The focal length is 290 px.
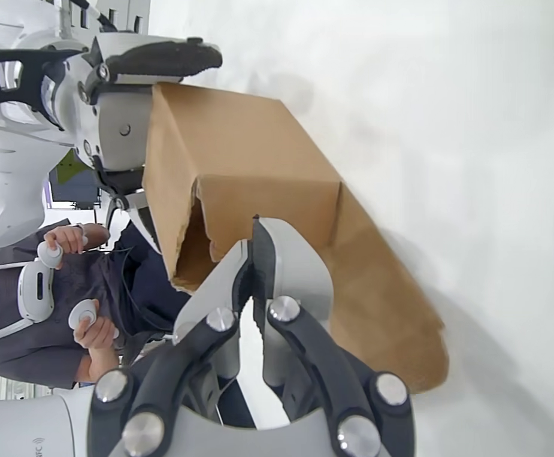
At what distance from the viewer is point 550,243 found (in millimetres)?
82

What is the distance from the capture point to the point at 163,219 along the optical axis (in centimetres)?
16.0

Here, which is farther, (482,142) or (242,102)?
(242,102)

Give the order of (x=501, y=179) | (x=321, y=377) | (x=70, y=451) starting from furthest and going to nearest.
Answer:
(x=70, y=451)
(x=501, y=179)
(x=321, y=377)

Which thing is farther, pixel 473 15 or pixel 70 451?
pixel 70 451

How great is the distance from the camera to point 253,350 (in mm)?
255

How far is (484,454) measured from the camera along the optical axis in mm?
98

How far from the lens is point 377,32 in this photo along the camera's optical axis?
126 millimetres

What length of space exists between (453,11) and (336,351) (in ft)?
0.398

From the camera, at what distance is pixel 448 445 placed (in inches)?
4.32

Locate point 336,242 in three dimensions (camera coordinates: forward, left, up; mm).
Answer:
(154, -31, -7)

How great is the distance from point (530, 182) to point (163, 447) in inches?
4.70

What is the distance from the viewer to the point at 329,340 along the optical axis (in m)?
0.076

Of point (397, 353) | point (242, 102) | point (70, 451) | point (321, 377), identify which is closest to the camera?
point (321, 377)

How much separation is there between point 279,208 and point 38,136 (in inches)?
11.97

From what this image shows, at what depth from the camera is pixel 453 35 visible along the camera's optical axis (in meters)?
0.100

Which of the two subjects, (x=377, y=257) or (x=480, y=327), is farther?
(x=377, y=257)

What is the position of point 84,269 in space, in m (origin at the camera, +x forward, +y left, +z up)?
(0.795, 0.569, -0.119)

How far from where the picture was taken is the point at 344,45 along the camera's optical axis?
0.142 metres

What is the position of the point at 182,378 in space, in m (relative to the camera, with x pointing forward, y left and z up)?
(0.066, 0.023, -0.037)

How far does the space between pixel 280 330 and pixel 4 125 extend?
1.106 feet

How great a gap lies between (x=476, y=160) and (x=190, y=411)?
11.5 cm

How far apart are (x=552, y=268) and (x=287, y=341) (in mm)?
82
